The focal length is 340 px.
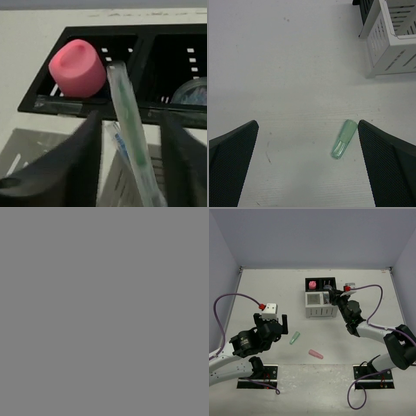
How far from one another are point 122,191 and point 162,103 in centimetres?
6.7

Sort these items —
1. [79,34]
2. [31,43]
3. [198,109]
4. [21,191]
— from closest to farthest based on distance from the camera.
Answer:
[21,191]
[198,109]
[79,34]
[31,43]

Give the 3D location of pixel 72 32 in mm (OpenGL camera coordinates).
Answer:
(-30, 71, -339)

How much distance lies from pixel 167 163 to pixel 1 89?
1.509 ft

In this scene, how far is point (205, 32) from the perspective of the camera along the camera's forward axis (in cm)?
27.9

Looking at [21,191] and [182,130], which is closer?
[21,191]

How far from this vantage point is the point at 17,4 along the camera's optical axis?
72.2 cm

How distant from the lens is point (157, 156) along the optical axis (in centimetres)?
23.7

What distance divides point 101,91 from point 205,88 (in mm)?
100

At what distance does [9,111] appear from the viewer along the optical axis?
495 mm

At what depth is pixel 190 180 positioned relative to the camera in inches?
3.07

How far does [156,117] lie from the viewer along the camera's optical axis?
24.2 centimetres

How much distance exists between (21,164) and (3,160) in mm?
21

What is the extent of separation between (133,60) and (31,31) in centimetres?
37.2

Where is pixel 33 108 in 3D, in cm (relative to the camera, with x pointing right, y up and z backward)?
(-5.7, -0.3, -28.9)

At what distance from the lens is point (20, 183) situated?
0.261 feet

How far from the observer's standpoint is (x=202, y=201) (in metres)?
0.060

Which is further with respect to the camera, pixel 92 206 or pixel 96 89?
pixel 96 89

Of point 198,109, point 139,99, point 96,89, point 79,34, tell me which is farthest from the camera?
point 79,34

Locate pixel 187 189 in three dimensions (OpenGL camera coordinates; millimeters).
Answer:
(18, -19, -75)

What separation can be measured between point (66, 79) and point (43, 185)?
0.202 m

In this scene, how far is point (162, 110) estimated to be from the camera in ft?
0.799

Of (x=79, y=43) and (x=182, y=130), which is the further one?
(x=79, y=43)
